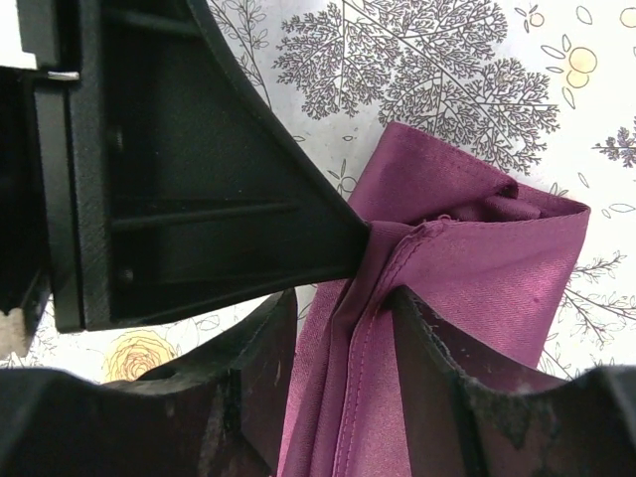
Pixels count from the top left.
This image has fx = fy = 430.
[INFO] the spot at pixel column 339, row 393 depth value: 15.9 centimeters.
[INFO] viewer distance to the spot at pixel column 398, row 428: 16.4 centimeters.
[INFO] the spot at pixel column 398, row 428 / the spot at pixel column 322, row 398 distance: 3.2 centimeters.
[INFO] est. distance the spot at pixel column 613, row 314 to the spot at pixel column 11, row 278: 18.8 centimeters.
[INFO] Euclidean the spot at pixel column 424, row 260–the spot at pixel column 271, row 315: 5.5 centimeters.
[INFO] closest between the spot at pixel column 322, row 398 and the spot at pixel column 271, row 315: The spot at pixel column 271, row 315.
